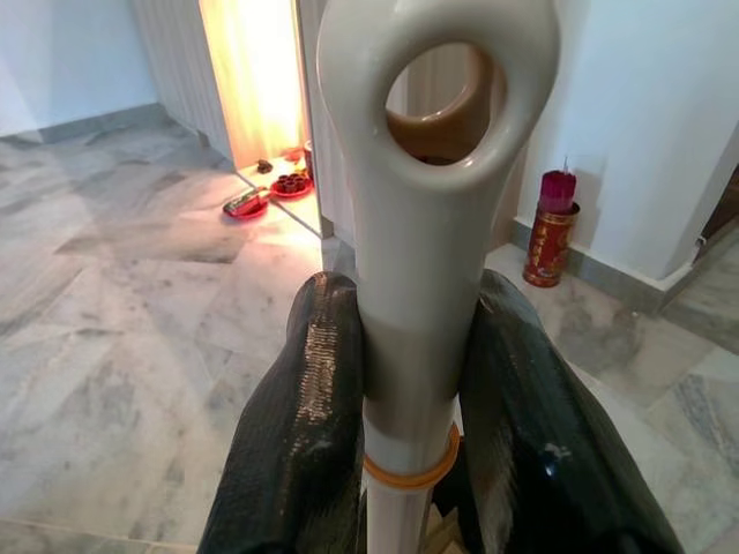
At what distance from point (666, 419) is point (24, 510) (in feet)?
3.914

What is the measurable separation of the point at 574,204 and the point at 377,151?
120.2 cm

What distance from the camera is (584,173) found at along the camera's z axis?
1141 mm

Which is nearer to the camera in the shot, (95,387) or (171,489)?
(171,489)

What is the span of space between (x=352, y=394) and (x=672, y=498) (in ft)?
3.212

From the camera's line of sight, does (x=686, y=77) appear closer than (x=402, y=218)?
No

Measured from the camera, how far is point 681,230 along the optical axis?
1010 millimetres

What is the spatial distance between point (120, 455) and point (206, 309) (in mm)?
408

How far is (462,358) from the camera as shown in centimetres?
8.5

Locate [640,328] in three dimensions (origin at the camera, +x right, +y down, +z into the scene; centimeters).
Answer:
(63.3, 12.6, 111.4)

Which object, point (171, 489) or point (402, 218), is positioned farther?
point (171, 489)

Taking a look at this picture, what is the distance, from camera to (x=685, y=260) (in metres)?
1.130

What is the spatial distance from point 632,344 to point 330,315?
1174 mm

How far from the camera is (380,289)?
7.3cm

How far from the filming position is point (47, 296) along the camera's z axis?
1275 millimetres

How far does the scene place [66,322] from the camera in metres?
1.188

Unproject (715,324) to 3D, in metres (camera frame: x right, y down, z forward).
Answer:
(0.813, 0.119, 1.116)

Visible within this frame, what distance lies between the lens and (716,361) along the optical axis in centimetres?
102.6

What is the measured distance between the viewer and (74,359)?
3.564ft

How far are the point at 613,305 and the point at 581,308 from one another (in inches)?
3.38

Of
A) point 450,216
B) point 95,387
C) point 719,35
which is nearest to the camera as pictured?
point 450,216

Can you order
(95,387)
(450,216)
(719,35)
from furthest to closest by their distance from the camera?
(95,387)
(719,35)
(450,216)

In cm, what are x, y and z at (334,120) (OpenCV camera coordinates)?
(-0.5, -2.0, 6.1)
